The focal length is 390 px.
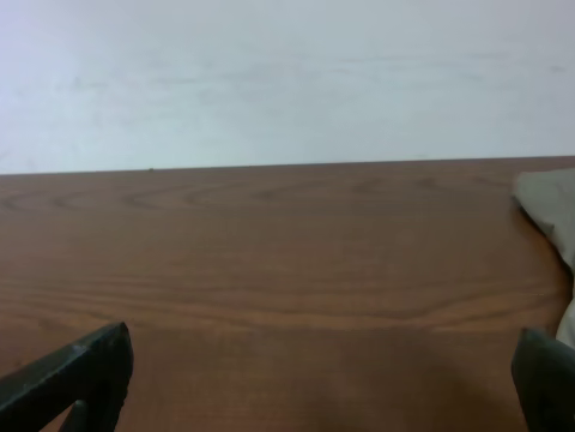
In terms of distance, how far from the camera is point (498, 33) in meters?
0.48

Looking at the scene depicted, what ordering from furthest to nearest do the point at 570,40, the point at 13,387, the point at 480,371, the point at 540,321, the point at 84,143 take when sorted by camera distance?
the point at 84,143, the point at 570,40, the point at 540,321, the point at 480,371, the point at 13,387

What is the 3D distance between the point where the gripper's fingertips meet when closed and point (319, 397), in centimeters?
19.7

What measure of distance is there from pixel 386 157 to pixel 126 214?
0.38m

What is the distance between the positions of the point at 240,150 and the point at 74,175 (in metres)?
0.28

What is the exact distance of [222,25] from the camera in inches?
20.62

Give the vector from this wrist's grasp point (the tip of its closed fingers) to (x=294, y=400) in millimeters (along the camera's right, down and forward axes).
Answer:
(-3, 93, 176)

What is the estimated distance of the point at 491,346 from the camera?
0.28 m

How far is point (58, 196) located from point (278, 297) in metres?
0.42

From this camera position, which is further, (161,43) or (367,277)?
(161,43)

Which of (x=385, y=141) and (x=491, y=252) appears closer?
(x=491, y=252)

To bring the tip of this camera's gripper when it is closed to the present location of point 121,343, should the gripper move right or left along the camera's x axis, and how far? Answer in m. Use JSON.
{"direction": "left", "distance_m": 0.047}

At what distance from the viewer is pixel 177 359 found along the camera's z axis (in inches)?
12.37

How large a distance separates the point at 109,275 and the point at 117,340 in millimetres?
356

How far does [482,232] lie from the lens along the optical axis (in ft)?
1.34

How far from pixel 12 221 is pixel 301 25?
0.46 m

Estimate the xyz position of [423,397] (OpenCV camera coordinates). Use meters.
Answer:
(0.093, 0.124, 0.258)

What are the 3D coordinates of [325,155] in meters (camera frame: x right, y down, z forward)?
(0.059, -0.093, 0.595)

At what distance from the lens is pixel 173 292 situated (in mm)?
384

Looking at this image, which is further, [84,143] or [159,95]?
[84,143]

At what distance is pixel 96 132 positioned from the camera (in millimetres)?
633

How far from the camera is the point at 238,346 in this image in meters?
0.32

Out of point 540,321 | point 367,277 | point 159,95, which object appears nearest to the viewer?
point 540,321

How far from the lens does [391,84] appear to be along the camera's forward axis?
0.53 meters

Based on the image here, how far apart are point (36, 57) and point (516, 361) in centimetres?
69.8

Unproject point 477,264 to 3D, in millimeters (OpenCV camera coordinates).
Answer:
(186, 47, 365)

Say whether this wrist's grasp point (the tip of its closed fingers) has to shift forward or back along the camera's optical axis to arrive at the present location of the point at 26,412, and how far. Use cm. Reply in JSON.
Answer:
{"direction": "back", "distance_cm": 2.7}
